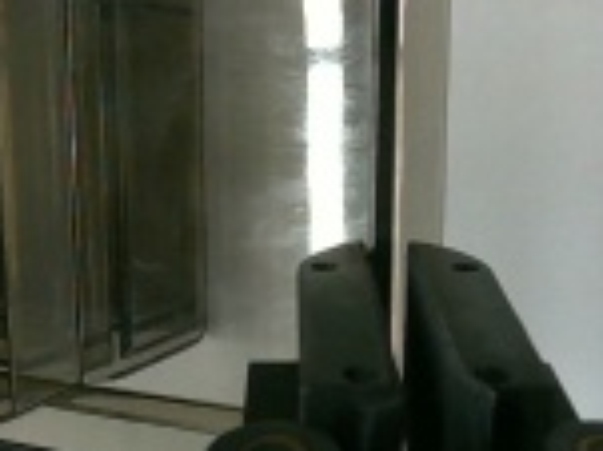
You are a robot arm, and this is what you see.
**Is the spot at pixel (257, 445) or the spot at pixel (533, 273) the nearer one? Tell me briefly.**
The nearer one is the spot at pixel (257, 445).

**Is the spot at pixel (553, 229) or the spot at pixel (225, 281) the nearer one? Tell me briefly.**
The nearer one is the spot at pixel (553, 229).

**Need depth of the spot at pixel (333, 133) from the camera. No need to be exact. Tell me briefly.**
0.20 m, roughly.

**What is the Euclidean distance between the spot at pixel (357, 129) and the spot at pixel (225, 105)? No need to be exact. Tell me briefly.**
Looks like 0.03 m.

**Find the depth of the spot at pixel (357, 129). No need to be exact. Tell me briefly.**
It's about 0.19 m away.

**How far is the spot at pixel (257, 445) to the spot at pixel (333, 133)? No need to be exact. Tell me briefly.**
It comes to 0.13 m.

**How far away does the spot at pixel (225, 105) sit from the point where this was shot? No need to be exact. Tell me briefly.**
Maybe 0.21 m.

